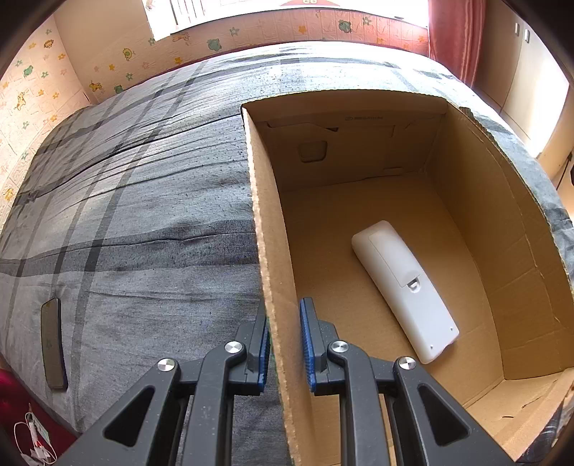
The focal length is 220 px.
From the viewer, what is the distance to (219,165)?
28.3 centimetres

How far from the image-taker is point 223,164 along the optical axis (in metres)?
0.281

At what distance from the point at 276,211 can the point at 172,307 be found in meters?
0.146

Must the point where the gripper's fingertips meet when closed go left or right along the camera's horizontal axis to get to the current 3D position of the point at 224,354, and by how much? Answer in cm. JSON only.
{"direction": "left", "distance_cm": 2.2}

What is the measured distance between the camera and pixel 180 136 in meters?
0.346

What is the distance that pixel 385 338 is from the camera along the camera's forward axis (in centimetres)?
16.0

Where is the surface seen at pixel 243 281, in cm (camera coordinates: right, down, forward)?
(-3.6, 3.1, 19.8)

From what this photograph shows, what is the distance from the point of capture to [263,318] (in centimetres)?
9.8

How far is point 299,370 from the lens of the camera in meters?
0.083

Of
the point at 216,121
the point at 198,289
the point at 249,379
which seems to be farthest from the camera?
the point at 216,121

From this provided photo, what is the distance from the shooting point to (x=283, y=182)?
0.227m

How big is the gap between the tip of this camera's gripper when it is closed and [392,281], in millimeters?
95

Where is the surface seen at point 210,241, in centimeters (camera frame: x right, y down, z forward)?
(-7.7, -0.7, 22.4)

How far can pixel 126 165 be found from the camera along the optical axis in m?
0.331

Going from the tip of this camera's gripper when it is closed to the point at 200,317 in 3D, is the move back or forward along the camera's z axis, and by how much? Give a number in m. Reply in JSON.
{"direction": "forward", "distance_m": 0.055}

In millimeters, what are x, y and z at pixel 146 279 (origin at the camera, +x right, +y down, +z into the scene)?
(-151, 34, 210)

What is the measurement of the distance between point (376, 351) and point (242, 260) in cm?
14.6

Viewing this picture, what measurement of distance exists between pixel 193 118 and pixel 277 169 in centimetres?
31.1

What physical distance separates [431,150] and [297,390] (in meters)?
0.280

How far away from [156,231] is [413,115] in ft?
1.048

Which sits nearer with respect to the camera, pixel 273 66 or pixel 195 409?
pixel 195 409

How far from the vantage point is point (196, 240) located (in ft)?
0.744

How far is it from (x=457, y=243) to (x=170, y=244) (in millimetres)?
323

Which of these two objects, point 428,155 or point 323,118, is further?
point 428,155

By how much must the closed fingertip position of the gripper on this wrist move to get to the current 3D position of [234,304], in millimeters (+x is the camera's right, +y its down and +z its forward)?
(-42, 15, 58)

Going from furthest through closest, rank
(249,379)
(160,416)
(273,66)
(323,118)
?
(273,66) → (323,118) → (249,379) → (160,416)

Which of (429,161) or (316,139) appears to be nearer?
(316,139)
